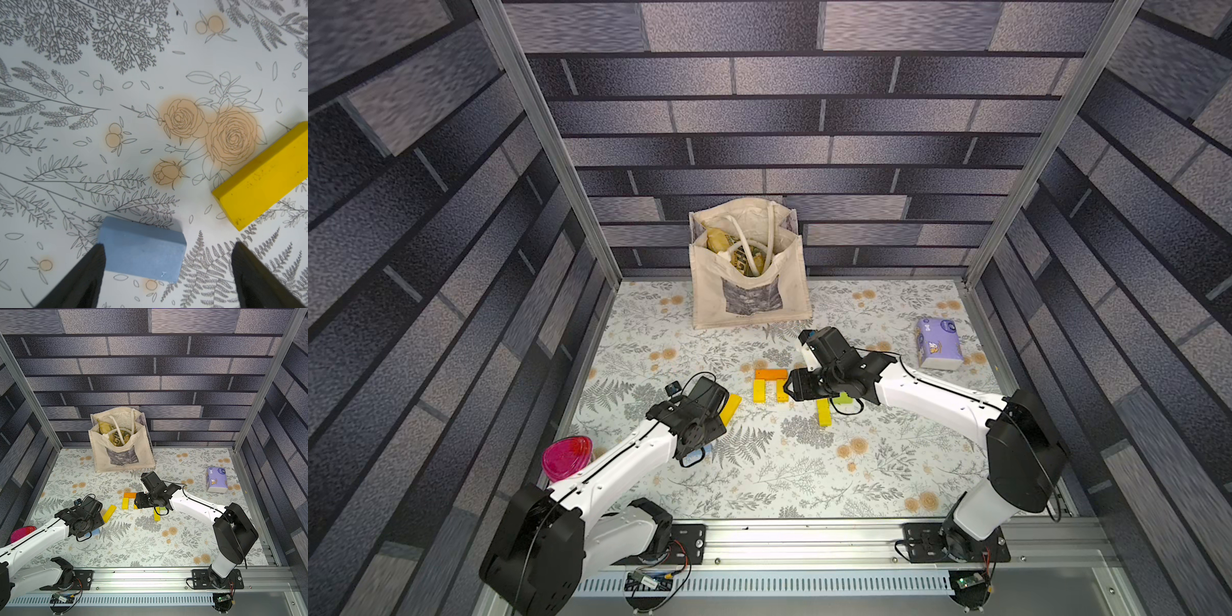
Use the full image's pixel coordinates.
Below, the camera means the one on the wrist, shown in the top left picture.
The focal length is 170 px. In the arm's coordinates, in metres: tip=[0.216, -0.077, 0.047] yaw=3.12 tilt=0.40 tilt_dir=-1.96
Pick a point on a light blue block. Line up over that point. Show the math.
Light blue block: at (143, 250)
Spot straight below the gripper: (158, 218)
Error right in the image ≈ -0.012 m
Error up in the image ≈ -0.013 m
Image right, in the arm's axes = (cos(yaw), sin(yaw)) = (cos(3.12), sin(3.12)) = (-1.000, 0.022)
Image up, in the arm's axes = (-sin(yaw), cos(yaw)) = (-0.022, -1.000)
Move = error right × image right + error up × image up = -0.012 × (-1.000, 0.022) + (-0.013) × (-0.022, -1.000) = (0.012, 0.013) m
Target = tip + move = (0.216, -0.077) + (0.012, 0.013) = (0.228, -0.064) m
Distance to move = √(0.012² + 0.013²) = 0.018 m
Lined up before moving (within 0.02 m)? 0.018 < 0.02, so yes
